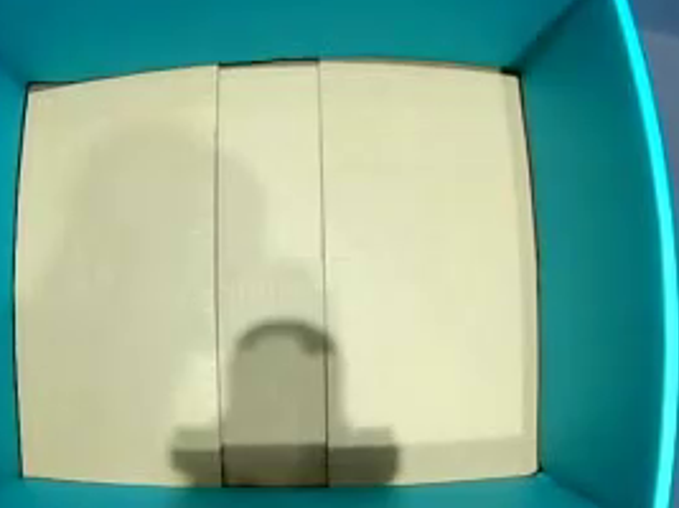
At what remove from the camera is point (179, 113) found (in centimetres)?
34.2

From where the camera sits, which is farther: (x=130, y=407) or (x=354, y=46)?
(x=354, y=46)

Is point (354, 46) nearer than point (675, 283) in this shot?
No

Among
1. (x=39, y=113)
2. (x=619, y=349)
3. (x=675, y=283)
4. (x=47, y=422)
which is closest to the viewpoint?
(x=675, y=283)

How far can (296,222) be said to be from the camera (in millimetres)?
339

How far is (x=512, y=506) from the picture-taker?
0.263 metres

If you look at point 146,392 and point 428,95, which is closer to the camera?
point 146,392

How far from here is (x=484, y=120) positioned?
359 millimetres

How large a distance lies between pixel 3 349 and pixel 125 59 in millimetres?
208

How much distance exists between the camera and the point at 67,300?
1.048 feet

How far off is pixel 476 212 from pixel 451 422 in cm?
13.9

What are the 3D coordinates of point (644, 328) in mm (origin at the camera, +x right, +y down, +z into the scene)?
(146, 30, 226)

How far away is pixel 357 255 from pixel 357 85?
0.117m

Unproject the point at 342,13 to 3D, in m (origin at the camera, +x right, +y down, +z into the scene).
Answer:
(0.003, -0.145, 0.300)

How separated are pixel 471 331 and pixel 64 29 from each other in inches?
12.52

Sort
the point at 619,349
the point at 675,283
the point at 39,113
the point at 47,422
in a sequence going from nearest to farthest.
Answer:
the point at 675,283
the point at 619,349
the point at 47,422
the point at 39,113

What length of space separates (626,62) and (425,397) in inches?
9.12

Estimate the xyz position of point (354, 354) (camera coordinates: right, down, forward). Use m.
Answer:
(0.010, 0.062, 0.330)

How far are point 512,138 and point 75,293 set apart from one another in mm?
312

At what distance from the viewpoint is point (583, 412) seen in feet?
0.915

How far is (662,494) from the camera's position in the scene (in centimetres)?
19.9

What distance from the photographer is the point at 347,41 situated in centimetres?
33.3

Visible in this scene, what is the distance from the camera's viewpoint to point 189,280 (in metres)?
0.328
